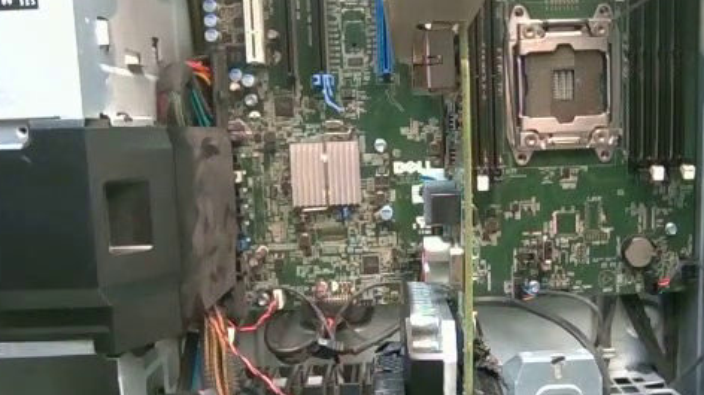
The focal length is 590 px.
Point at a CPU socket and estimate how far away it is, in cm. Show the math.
Location: (564, 81)
Opposite edges: (562, 20), (564, 148)
Apparent span = sqrt((564 - 562)**2 + (148 - 20)**2) = 128 px
True span ~ 8.3 cm
Distance = focal length * true span / apparent span = 590 * 8.3 / 128 = 38.3 cm
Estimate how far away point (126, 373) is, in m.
0.266
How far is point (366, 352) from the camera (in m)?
0.381
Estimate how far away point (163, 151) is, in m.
0.264
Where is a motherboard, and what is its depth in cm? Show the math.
Location: (580, 51)
Opposite edges: (226, 94), (695, 57)
Apparent span = sqrt((695 - 226)**2 + (94 - 57)**2) = 470 px
True span ~ 30.7 cm
Distance = focal length * true span / apparent span = 590 * 30.7 / 470 = 38.5 cm
